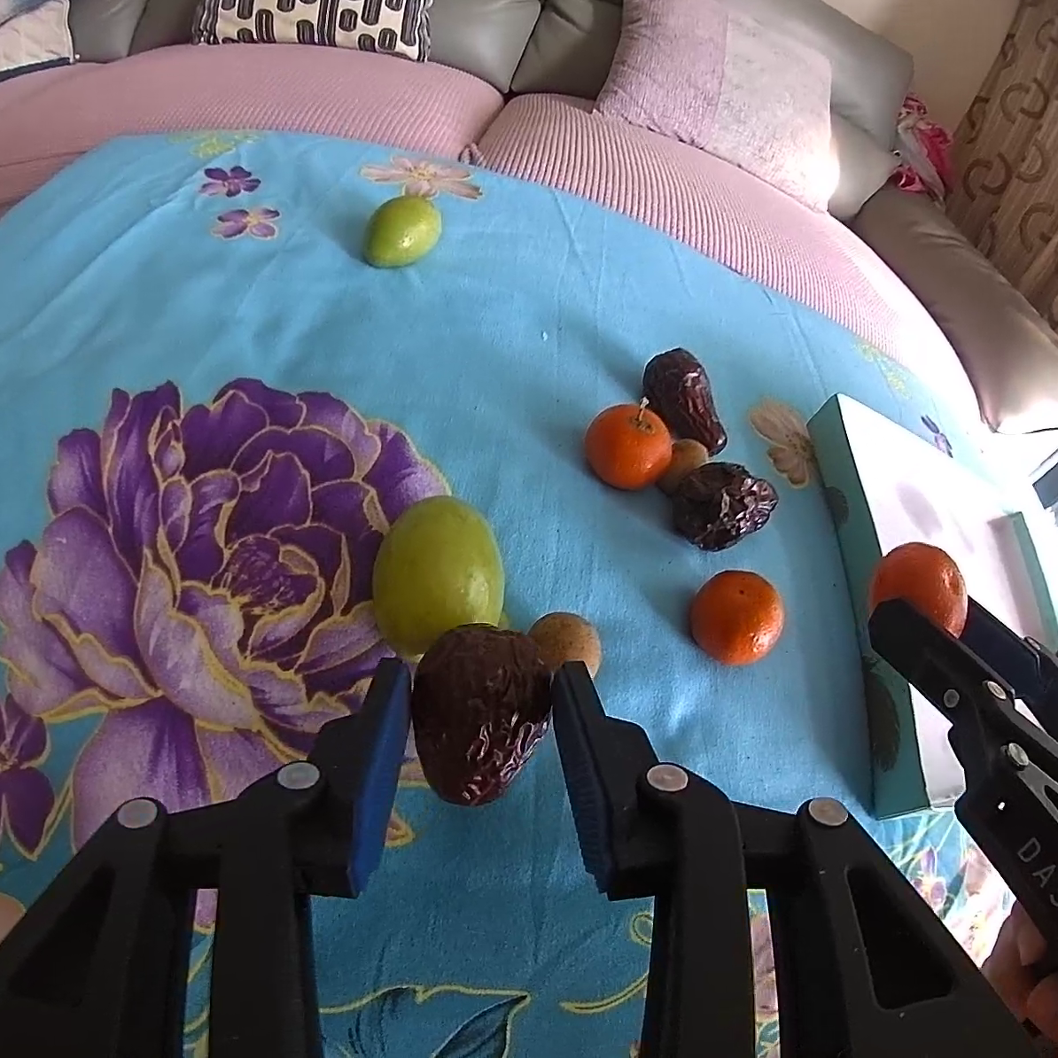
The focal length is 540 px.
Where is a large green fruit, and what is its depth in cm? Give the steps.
Pixel: (439, 576)
Edge pixels: (373, 597), (497, 546)
Apparent size = √((497 − 373)² + (597 − 546)²) = 134 px
Physical size ≈ 3.9 cm
Depth = focal length × physical size ÷ apparent size = 540 × 3.9 ÷ 134 = 15.7 cm
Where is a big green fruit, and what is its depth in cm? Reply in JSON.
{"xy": [404, 228], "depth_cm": 25.1}
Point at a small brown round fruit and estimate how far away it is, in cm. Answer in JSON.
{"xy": [689, 455], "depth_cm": 21.9}
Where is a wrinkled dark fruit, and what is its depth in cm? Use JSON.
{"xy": [483, 680], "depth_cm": 11.7}
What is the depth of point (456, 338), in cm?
24.5
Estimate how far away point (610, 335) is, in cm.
27.9
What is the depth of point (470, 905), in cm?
12.6
